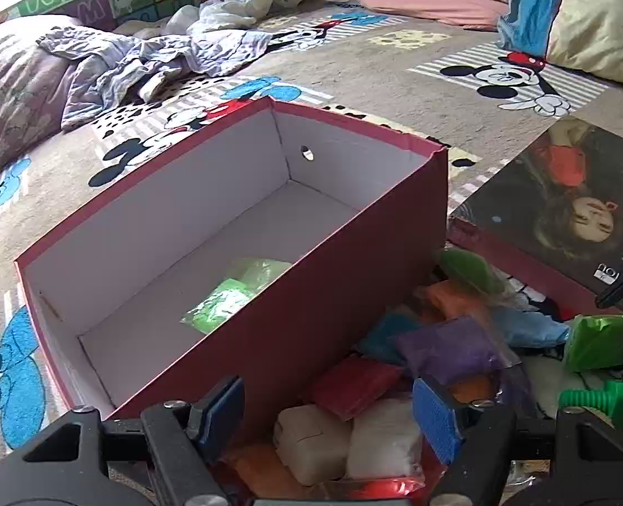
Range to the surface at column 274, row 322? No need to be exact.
8 in

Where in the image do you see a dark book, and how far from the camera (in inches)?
column 572, row 207, 12 in

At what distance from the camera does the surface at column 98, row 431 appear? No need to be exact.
3 in

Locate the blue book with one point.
not found

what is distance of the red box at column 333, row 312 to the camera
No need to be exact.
9 in

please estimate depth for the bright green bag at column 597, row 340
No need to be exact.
9 in

